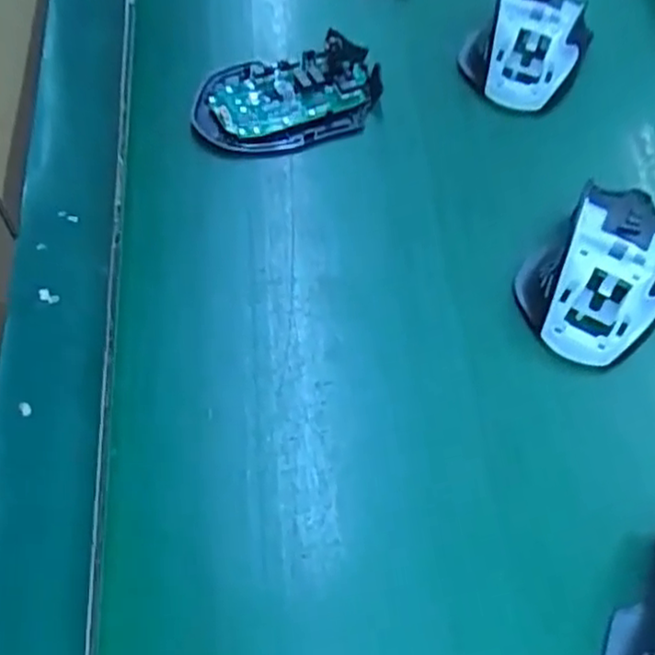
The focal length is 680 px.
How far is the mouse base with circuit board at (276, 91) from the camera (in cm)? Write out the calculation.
Endpoints: (196, 135), (380, 68)
Physical size: about 11.6 cm
Size in pixels = sqrt((380 - 196)^2 + (135 - 68)^2) = 196 px
Distance = focal length * physical size / size in pixels = 680 * 11.6 / 196 = 40.2 cm
